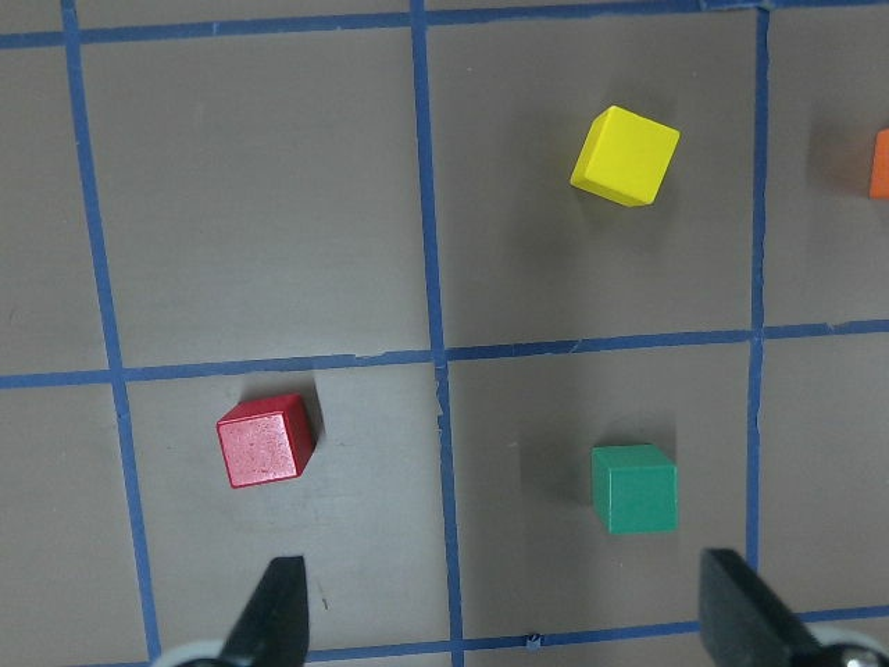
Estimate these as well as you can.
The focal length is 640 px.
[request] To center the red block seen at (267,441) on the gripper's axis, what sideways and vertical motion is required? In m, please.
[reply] left by 0.138, down by 0.046
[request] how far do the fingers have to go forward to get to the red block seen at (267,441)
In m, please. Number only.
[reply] 0.275
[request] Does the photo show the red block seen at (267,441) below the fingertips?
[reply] no
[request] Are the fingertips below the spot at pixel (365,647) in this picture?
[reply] no
